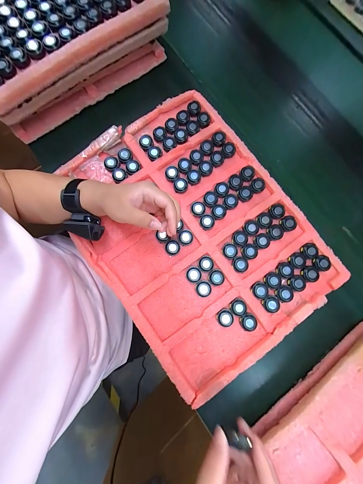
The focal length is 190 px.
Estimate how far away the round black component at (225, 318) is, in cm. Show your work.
Opposite edges: (225, 308), (225, 327)
Physical size ≈ 3.3 cm
Size in pixels = 327 - 308 = 19 px
Distance from the camera = focal length · physical size / size in pixels = 190 · 3.3 / 19 = 33.0 cm
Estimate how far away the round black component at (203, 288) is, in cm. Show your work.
Opposite edges: (203, 280), (203, 297)
Physical size ≈ 3.1 cm
Size in pixels = 297 - 280 = 17 px
Distance from the camera = focal length · physical size / size in pixels = 190 · 3.1 / 17 = 34.6 cm
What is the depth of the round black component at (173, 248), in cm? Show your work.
Opposite edges: (172, 239), (172, 255)
Physical size ≈ 3.0 cm
Size in pixels = 255 - 239 = 16 px
Distance from the camera = focal length · physical size / size in pixels = 190 · 3.0 / 16 = 35.6 cm
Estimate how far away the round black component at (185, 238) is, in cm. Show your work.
Opposite edges: (185, 229), (185, 245)
Physical size ≈ 3.1 cm
Size in pixels = 245 - 229 = 16 px
Distance from the camera = focal length · physical size / size in pixels = 190 · 3.1 / 16 = 36.8 cm
